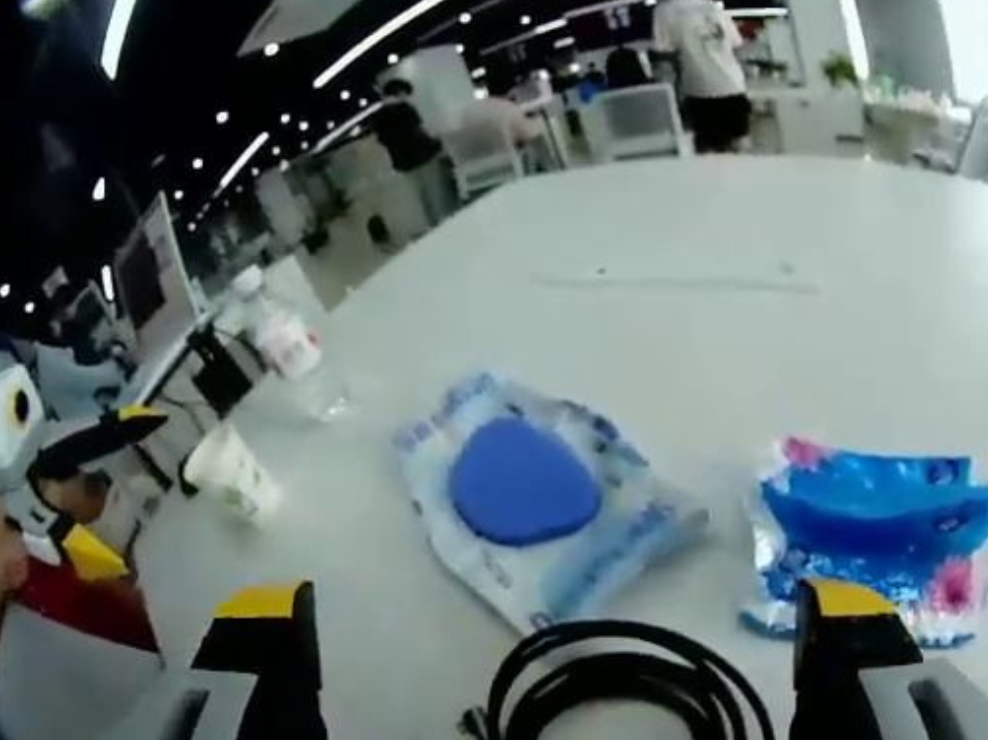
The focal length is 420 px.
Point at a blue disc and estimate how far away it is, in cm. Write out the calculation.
Pixel: (532, 494)
Opposite edges: (474, 533), (563, 444)
Size in the image = sqrt((563 - 474)**2 + (533 - 444)**2) = 126 px
Real size ~ 7.7 cm
Depth = focal length * real size / size in the image = 420 * 7.7 / 126 = 25.7 cm
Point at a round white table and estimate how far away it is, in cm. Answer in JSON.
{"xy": [859, 274], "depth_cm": 31.5}
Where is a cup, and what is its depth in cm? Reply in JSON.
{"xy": [233, 469], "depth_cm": 27.2}
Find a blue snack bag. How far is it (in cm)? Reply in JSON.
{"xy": [874, 532], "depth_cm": 13.9}
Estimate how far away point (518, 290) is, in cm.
46.9
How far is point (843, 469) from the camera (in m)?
0.174
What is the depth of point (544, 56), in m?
2.492
